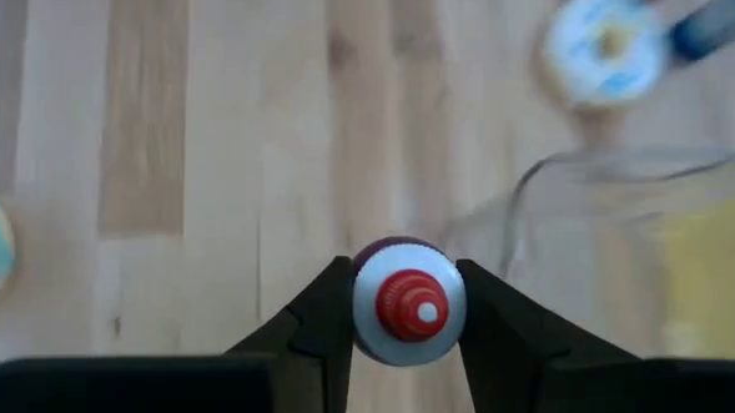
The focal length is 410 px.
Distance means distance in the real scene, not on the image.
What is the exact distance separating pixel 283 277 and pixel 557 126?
0.216m

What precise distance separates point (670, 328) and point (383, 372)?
0.204m

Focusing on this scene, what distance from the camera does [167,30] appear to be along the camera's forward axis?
0.834ft

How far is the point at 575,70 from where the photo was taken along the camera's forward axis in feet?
0.886

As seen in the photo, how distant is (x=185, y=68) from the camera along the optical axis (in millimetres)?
252

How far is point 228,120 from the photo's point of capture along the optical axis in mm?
252

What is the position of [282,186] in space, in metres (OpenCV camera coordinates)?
(-0.052, -0.012, 0.250)

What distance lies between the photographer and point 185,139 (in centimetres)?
24.5

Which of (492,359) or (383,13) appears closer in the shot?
(492,359)

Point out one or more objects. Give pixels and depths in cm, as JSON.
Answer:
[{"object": "red cap", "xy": [409, 315], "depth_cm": 8.4}]

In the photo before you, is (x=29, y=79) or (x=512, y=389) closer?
(x=512, y=389)

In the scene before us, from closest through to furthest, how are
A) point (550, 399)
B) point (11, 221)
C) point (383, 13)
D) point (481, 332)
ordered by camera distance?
point (550, 399) < point (481, 332) < point (11, 221) < point (383, 13)

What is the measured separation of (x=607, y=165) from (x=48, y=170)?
36.2 centimetres

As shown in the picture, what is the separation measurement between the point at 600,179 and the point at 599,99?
5.6 cm

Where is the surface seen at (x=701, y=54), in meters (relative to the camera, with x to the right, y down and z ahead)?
(0.254, -0.115, 0.305)

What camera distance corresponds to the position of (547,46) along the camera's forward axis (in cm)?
28.2

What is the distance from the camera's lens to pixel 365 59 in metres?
0.273

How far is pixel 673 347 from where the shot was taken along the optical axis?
0.904ft
